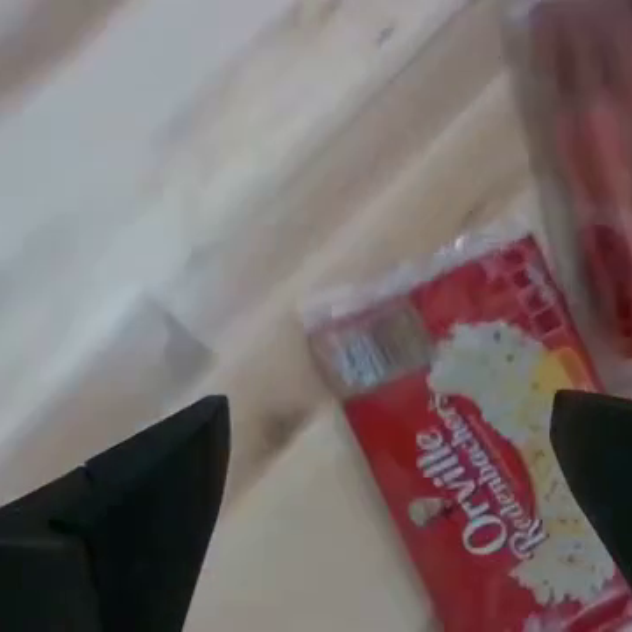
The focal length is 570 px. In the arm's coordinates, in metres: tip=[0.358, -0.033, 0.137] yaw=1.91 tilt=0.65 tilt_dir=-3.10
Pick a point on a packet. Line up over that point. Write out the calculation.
Packet: at (450, 351)
Going straight down, the gripper lands at: (300, 450)
Gap right in the image: about 0.059 m
Gap up in the image: about 0.040 m
Image right, in the arm's axes = (cos(yaw), sin(yaw)) = (cos(1.91), sin(1.91)) = (-0.333, 0.943)
Image up, in the arm's axes = (-sin(yaw), cos(yaw)) = (-0.943, -0.333)
Move = gap right * image right + gap up * image up = 0.059 * (-0.333, 0.943) + 0.040 * (-0.943, -0.333) = (-0.057, 0.042) m
Goal = tip + move = (0.358, -0.033) + (-0.057, 0.042) = (0.301, 0.009) m
Length of the move = sqrt((-0.057)^2 + 0.042^2) = 0.071 m
Lined up before the move (within 0.02 m)? 0.071 >= 0.02, so no
